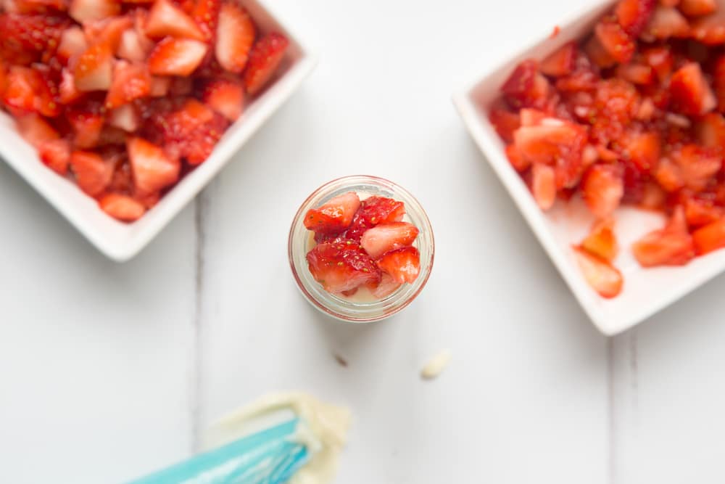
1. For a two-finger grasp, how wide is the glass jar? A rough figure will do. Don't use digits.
sixty-one millimetres
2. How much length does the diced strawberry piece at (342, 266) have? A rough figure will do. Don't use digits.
twenty-nine millimetres
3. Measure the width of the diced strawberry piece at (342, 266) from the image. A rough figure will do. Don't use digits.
twenty-one millimetres
